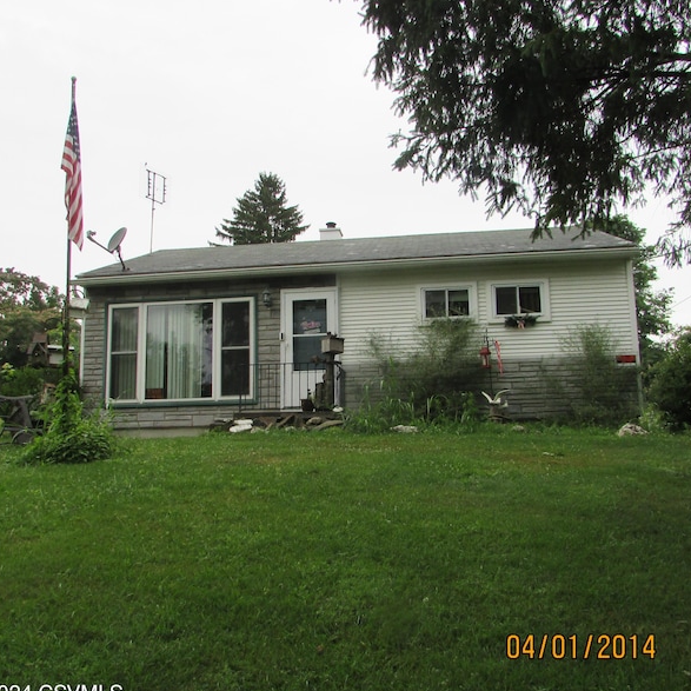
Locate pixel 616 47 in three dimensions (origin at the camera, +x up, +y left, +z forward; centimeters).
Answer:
(168, -152, 336)

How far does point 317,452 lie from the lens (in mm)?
5982

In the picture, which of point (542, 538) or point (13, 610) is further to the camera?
point (542, 538)

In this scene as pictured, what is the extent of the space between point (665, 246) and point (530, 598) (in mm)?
3150

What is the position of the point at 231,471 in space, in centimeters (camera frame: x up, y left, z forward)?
(-105, 95, 493)

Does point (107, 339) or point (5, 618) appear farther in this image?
point (107, 339)

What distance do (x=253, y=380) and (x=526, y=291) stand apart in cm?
483

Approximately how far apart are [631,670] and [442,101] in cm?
320

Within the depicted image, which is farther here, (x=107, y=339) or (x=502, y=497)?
(x=107, y=339)

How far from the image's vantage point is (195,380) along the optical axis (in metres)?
10.3

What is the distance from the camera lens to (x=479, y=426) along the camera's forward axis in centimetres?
817

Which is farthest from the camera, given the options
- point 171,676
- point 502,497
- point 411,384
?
point 411,384

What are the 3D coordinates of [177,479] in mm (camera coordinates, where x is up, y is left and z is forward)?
(-1042, 1306, 4603)

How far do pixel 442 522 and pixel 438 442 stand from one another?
3235 millimetres

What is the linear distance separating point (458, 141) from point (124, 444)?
16.0ft

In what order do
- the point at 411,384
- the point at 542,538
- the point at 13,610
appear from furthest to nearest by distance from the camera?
the point at 411,384, the point at 542,538, the point at 13,610

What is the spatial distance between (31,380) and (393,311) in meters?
6.53

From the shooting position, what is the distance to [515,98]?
373cm

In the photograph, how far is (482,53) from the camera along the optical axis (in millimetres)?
3617

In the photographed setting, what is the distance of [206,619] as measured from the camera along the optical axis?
2464 mm

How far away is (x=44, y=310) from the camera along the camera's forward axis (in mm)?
37565

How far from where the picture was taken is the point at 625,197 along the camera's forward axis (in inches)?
169

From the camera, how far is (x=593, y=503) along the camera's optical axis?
3959 mm
